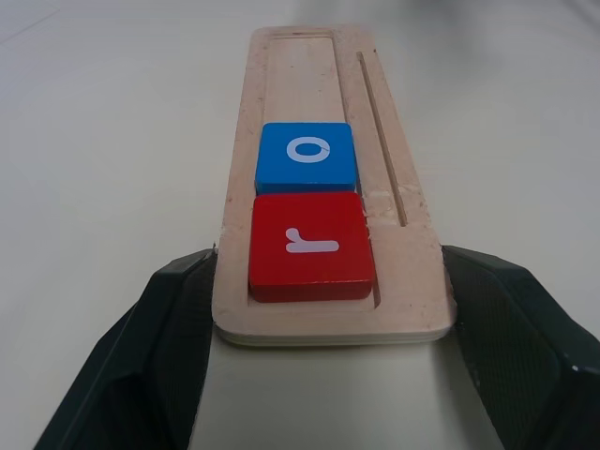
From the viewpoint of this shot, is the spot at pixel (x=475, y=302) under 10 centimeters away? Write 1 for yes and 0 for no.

1

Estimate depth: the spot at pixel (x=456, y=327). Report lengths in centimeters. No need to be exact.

9

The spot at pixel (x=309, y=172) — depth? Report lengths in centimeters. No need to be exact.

11

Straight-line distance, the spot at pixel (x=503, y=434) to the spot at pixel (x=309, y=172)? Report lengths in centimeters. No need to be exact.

8

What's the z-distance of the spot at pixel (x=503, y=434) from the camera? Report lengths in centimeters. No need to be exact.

7

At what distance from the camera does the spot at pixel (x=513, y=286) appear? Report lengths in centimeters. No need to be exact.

7

